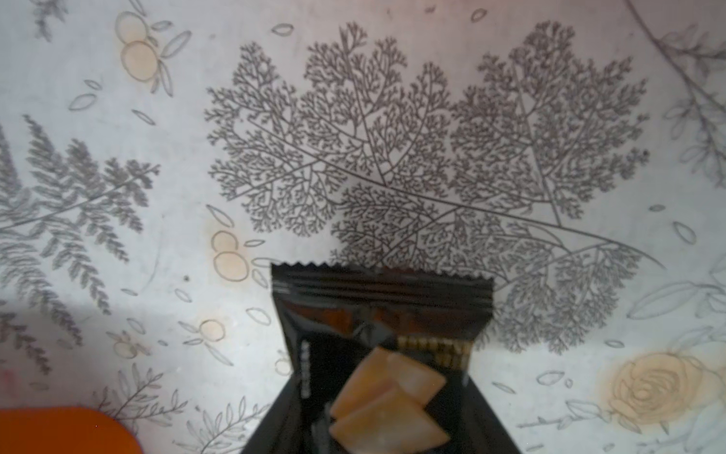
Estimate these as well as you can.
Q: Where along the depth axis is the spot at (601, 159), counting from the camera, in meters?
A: approximately 0.084 m
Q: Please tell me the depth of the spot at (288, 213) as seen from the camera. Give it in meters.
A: approximately 0.099 m
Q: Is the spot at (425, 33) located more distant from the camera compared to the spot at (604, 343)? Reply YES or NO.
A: NO
